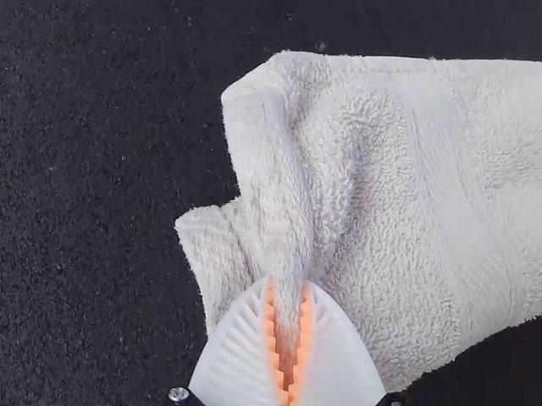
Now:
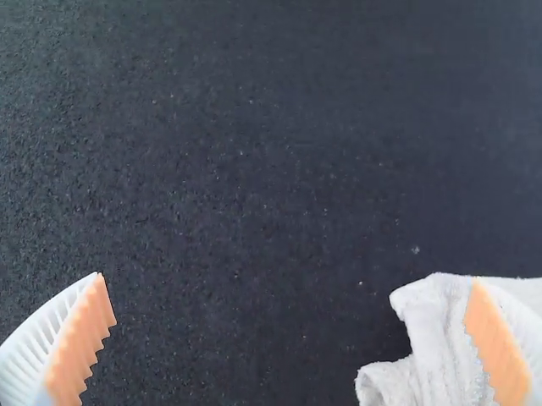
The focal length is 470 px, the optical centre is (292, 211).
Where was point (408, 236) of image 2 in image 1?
[309, 29]
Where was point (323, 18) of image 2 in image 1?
out of view
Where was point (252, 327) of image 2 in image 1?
[110, 182]
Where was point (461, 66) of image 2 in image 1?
out of view
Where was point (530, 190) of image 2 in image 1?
out of view
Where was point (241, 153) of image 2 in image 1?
out of view
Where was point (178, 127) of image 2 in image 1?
out of view
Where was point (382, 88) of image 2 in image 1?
out of view
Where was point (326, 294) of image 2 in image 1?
[200, 119]
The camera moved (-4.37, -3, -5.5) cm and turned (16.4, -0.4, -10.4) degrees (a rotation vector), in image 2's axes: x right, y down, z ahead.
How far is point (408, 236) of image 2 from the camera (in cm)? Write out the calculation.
Same point in image 1: (309, 29)
Lens distortion: too large to triangulate
Estimated depth ≈ 23.1 cm
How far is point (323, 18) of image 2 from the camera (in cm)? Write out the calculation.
Same point in image 1: out of view, so can't triangulate
Estimated depth ≈ 27.0 cm
